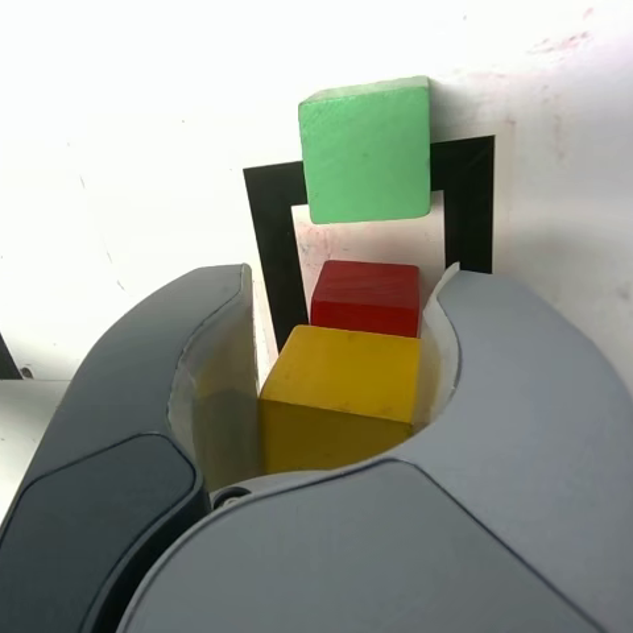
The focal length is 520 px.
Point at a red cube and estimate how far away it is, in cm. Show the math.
Location: (367, 297)
Edge pixels: (313, 290), (420, 302)
Span in pixels = sqrt((420 - 313)^2 + (302 - 290)^2) = 108 px
Real span: about 3.9 cm
Depth = focal length * real span / span in pixels = 520 * 3.9 / 108 = 18.8 cm
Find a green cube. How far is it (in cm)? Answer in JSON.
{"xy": [364, 149], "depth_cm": 16.3}
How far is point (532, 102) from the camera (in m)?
0.178
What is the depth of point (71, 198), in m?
0.247
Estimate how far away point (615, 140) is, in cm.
17.6
